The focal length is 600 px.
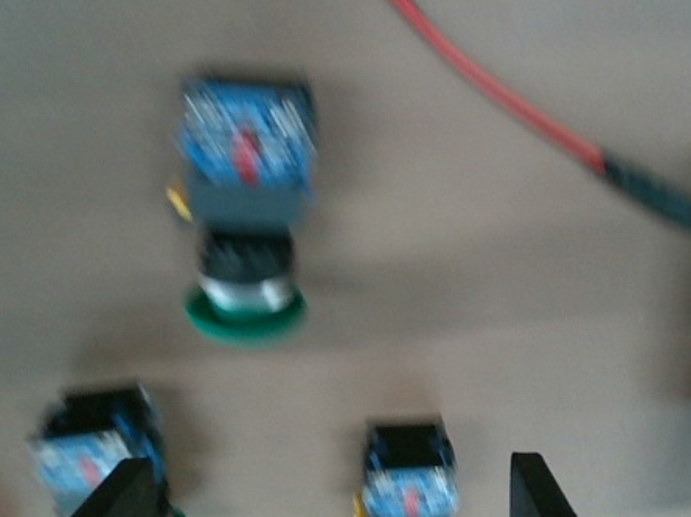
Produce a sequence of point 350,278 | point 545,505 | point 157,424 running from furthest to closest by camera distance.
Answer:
point 157,424
point 350,278
point 545,505

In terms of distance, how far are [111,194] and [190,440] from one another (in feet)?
0.370

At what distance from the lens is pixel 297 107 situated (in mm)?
163

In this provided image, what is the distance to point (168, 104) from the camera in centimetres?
18.6

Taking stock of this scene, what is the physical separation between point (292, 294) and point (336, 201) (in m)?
0.034

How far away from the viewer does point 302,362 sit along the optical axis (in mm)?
238

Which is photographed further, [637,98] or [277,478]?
[277,478]

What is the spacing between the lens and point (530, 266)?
0.216 meters

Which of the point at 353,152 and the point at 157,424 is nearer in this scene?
the point at 353,152

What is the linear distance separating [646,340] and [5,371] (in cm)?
25.0

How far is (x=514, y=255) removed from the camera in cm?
21.4

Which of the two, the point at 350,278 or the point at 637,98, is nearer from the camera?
the point at 637,98

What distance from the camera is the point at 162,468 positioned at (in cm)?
24.9

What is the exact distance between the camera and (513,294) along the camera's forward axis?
0.730ft

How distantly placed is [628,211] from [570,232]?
0.021 m

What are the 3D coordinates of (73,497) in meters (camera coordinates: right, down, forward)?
(-0.100, 0.088, 0.229)

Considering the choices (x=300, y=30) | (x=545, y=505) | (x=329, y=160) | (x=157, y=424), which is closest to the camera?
(x=545, y=505)

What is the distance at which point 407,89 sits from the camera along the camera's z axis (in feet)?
0.603

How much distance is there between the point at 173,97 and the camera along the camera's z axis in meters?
0.185

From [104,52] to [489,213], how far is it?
13.2 cm

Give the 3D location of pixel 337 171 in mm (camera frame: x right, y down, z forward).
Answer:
(-2, -29, 198)

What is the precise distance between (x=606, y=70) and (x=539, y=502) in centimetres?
12.9

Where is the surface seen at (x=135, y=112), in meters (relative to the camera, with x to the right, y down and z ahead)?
(-0.065, -0.045, 0.187)
